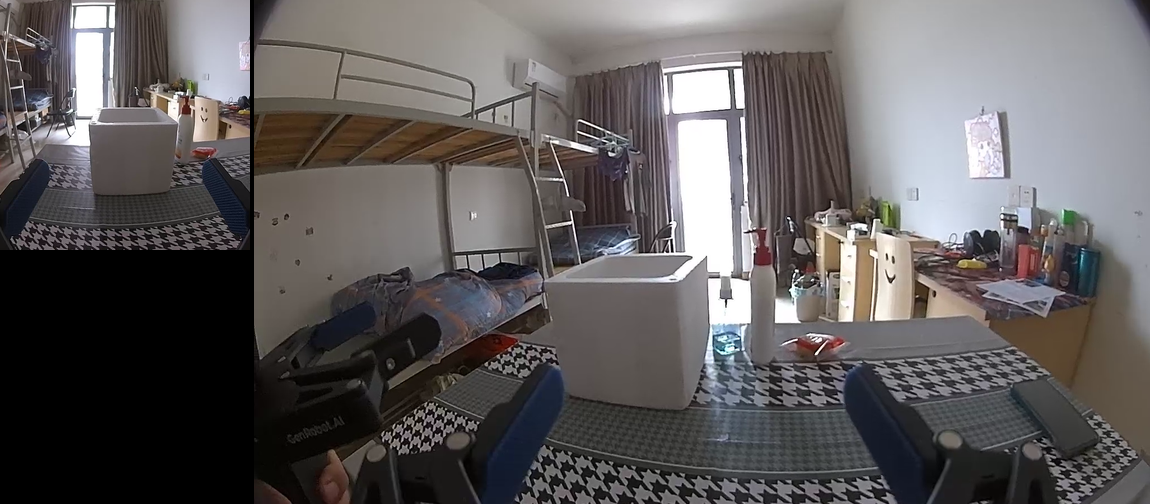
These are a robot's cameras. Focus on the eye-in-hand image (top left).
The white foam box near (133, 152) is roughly 17 centimetres across.
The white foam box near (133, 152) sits 34 centimetres from the camera.
